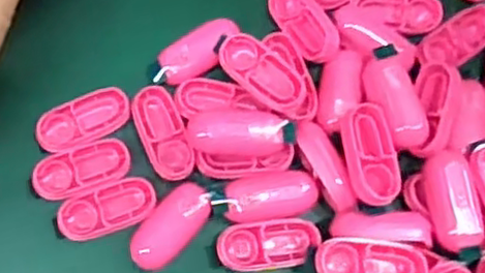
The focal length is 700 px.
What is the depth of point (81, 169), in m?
0.24
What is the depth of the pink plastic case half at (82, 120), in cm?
25.1
